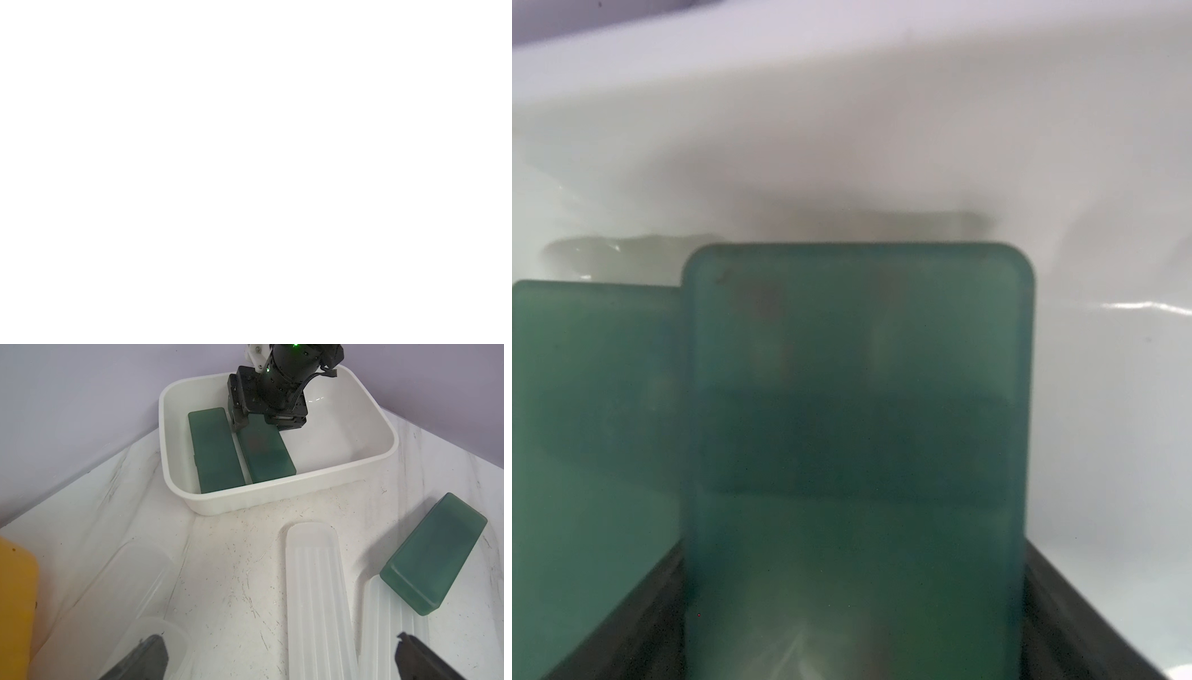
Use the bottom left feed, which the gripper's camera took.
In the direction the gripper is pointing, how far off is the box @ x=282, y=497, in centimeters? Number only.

27.3

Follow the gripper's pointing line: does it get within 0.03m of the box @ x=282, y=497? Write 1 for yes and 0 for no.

0

